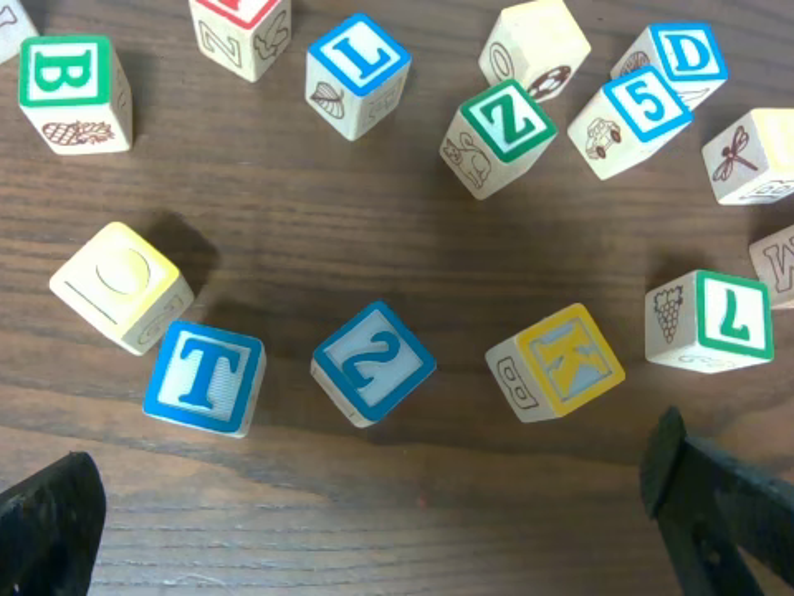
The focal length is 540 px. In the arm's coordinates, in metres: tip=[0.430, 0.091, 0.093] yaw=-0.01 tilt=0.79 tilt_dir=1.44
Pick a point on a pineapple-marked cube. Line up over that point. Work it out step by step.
Pineapple-marked cube: pixel (75, 93)
Spot straight below the gripper: (327, 493)
Offset right in the image ≈ -0.093 m
Offset up in the image ≈ 0.129 m
Image right, in the arm's axes = (cos(yaw), sin(yaw)) = (cos(-0.01), sin(-0.01)) = (1.000, -0.010)
Image up, in the arm's axes = (-sin(yaw), cos(yaw)) = (0.010, 1.000)
Move = offset right × image right + offset up × image up = -0.093 × (1.000, -0.010) + 0.129 × (0.010, 1.000) = (-0.092, 0.130) m
Goal = tip + move = (0.430, 0.091) + (-0.092, 0.130) = (0.338, 0.221) m
Length of the move = √((-0.092)² + 0.130²) = 0.159 m
Already lined up (within 0.02 m)? 0.159 ≥ 0.02, so no
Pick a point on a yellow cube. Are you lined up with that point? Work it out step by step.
Yellow cube: pixel (556, 370)
Spot straight below the gripper: (327, 493)
Offset right in the image ≈ 0.073 m
Offset up in the image ≈ 0.039 m
Image right, in the arm's axes = (cos(yaw), sin(yaw)) = (cos(-0.01), sin(-0.01)) = (1.000, -0.010)
Image up, in the arm's axes = (-sin(yaw), cos(yaw)) = (0.010, 1.000)
Move = offset right × image right + offset up × image up = 0.073 × (1.000, -0.010) + 0.039 × (0.010, 1.000) = (0.073, 0.038) m
Goal = tip + move = (0.430, 0.091) + (0.073, 0.038) = (0.503, 0.129) m
Length of the move = √(0.073² + 0.038²) = 0.082 m
Lined up (within 0.02 m)? 0.082 ≥ 0.02, so no
